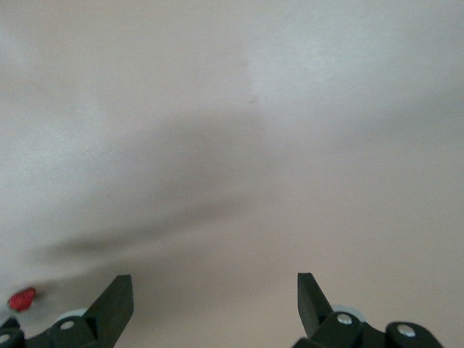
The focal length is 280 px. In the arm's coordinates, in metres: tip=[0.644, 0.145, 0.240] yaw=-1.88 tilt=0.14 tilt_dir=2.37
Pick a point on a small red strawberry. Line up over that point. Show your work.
Small red strawberry: at (19, 302)
Going straight down, the gripper lands at: (235, 176)
Error right in the picture ≈ -0.338 m
Error up in the picture ≈ -0.197 m
Picture right, in the arm's axes = (cos(yaw), sin(yaw)) = (cos(-1.88), sin(-1.88)) = (-0.304, -0.953)
Picture up, in the arm's axes = (-sin(yaw), cos(yaw)) = (0.953, -0.304)
Move = error right · picture right + error up · picture up = -0.338 · (-0.304, -0.953) + (-0.197) · (0.953, -0.304) = (-0.085, 0.382) m
Goal = tip + move = (0.644, 0.145) + (-0.085, 0.382) = (0.559, 0.527) m
Length of the move = √((-0.085)² + 0.382²) = 0.391 m
Lined up already (within 0.02 m)? 0.391 ≥ 0.02, so no
